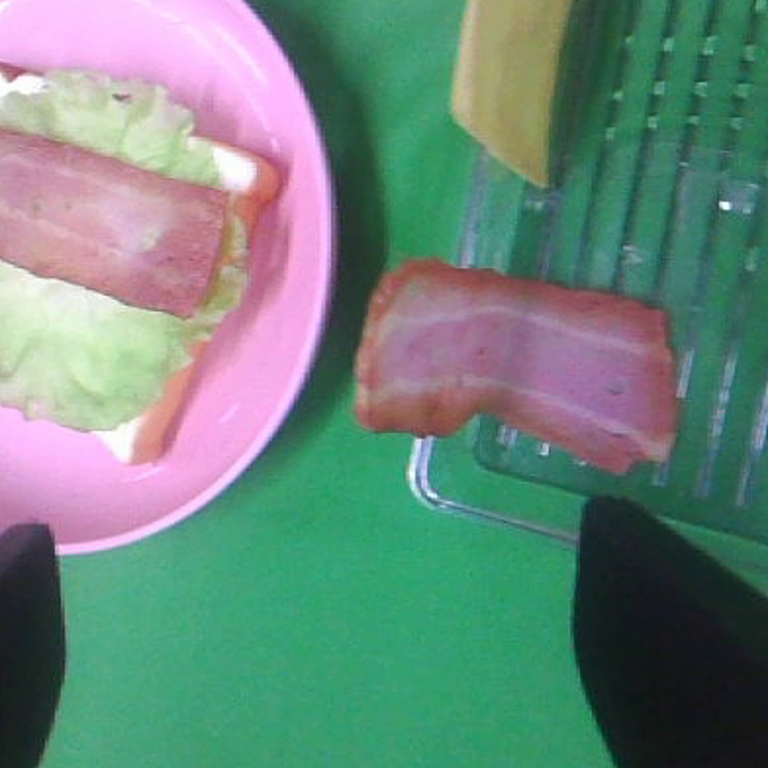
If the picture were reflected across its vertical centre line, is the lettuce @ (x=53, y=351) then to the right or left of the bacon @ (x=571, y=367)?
right
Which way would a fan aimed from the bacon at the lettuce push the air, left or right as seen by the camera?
left
